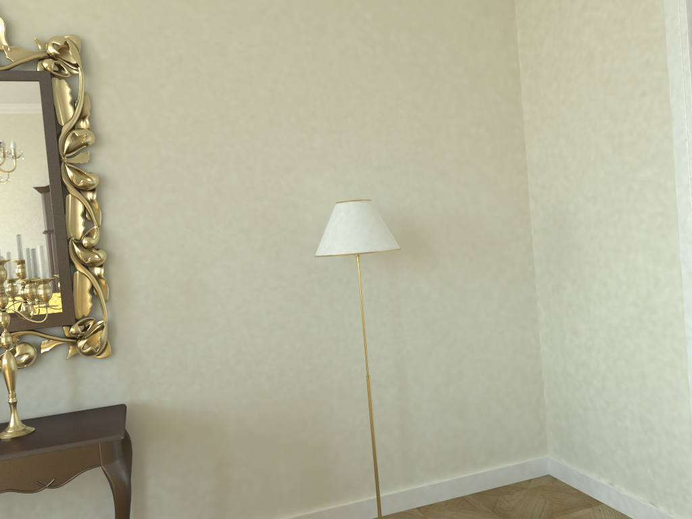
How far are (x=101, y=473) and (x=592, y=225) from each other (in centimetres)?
249

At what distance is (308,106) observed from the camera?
2873 mm

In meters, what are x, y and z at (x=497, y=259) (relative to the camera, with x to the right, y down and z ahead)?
(0.82, 0.00, 3.22)

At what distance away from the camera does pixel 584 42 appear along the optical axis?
279cm

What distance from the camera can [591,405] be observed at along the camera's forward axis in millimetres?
2968

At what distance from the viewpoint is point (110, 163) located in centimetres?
258

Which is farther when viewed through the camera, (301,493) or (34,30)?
(301,493)

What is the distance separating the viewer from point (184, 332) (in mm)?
2688

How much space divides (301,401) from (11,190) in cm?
155

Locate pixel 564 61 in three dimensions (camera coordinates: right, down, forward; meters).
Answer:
(1.07, -0.97, 2.93)

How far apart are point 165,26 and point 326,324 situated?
154 centimetres

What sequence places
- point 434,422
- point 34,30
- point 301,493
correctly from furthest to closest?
point 434,422 → point 301,493 → point 34,30

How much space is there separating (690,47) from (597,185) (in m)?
0.71

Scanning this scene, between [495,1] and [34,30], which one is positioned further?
[495,1]

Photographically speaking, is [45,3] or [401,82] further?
[401,82]

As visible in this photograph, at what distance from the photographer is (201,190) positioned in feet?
8.89

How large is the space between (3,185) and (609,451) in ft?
9.68

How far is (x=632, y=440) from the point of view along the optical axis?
2734 millimetres

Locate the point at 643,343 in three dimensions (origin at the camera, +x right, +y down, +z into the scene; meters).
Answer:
(1.30, 0.37, 2.62)

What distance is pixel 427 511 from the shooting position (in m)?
2.99

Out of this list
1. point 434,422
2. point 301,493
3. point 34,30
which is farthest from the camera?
point 434,422

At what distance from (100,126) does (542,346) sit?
2486 millimetres

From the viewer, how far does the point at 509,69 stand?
3.24 metres
